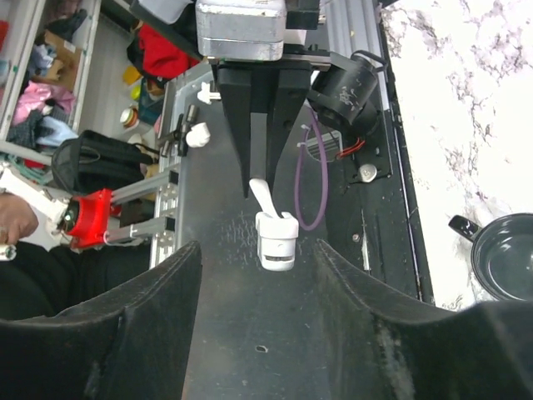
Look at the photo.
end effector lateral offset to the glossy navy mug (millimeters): right: 276
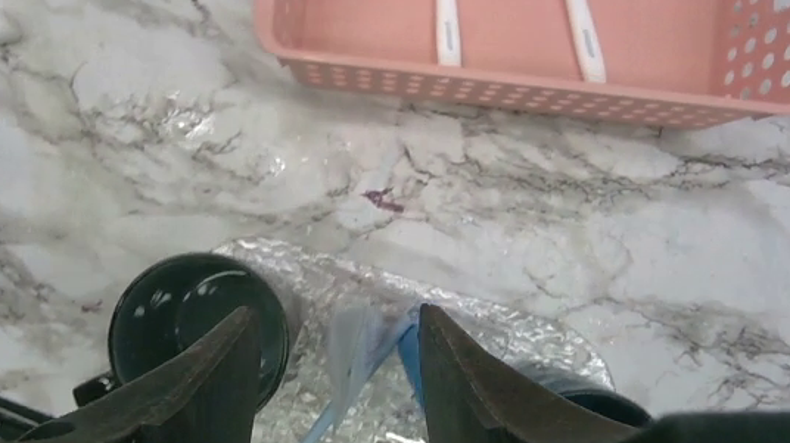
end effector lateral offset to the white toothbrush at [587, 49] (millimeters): right: 152
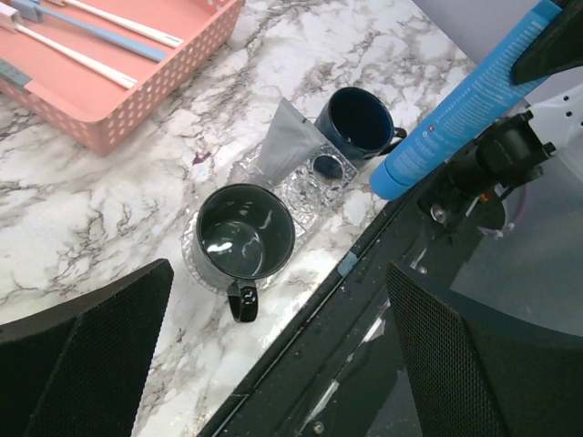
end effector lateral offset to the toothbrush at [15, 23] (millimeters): left: 298
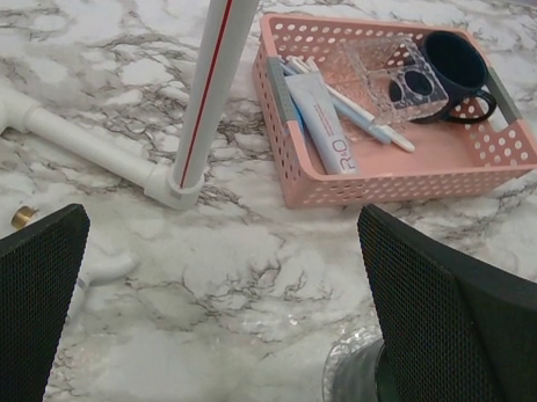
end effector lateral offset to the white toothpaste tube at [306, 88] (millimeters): right: 81
